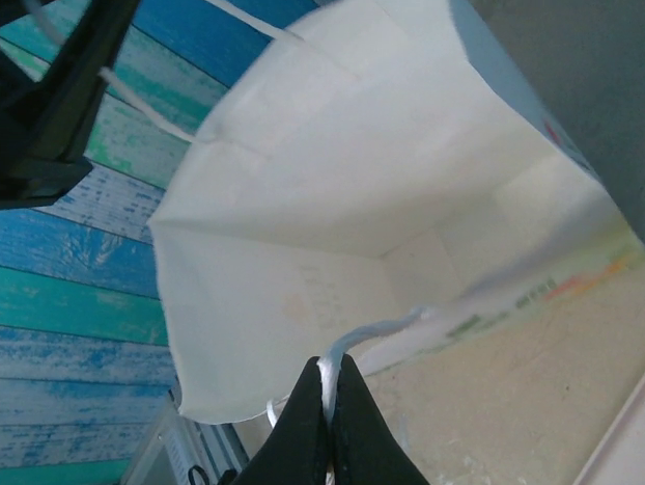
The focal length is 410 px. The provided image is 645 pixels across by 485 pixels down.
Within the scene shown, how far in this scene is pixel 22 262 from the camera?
0.495 metres

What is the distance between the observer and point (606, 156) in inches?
13.28

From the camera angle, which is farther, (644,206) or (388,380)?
(388,380)

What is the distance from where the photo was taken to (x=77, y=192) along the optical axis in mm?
494

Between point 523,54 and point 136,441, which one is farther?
point 136,441

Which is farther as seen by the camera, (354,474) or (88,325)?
(88,325)

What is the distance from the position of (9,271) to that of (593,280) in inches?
24.45

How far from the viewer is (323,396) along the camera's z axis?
7.4cm

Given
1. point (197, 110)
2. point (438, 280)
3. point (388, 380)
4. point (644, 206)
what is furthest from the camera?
point (197, 110)

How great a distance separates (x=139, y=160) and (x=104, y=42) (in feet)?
1.357

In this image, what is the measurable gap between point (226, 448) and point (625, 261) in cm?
52.2

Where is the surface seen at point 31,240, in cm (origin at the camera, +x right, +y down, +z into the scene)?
(-35.3, -0.3, 49.1)

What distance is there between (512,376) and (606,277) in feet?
0.353

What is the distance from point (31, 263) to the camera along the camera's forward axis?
19.73 inches

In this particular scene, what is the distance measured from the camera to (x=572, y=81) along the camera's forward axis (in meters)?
0.375

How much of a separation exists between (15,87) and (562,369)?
37.2 cm

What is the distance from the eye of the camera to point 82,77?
13.4cm

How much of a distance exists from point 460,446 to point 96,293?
1.619 feet

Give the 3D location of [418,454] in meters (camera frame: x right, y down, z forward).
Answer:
(0.089, 0.196, 0.375)

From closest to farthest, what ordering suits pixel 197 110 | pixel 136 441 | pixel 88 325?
1. pixel 197 110
2. pixel 88 325
3. pixel 136 441

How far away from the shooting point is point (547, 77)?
394mm

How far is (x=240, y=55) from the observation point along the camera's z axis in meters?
0.529

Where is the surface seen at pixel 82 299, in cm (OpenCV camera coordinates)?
(-32.9, 7.8, 55.5)
